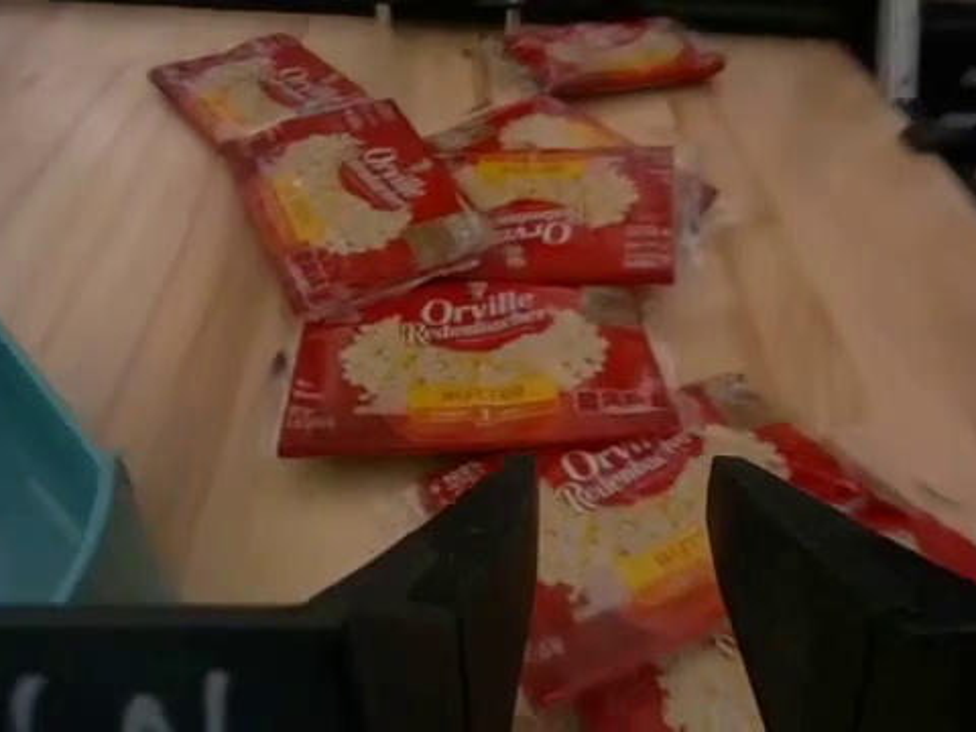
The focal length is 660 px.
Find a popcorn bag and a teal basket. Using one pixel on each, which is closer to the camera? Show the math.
Popcorn bag: at (472, 367), depth ≈ 28.6 cm
Teal basket: at (33, 539), depth ≈ 23.0 cm
Depths: 23.0 < 28.6
Closer to the camera: teal basket
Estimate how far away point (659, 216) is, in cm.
33.8
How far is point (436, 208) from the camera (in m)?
0.338
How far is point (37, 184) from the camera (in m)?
0.361
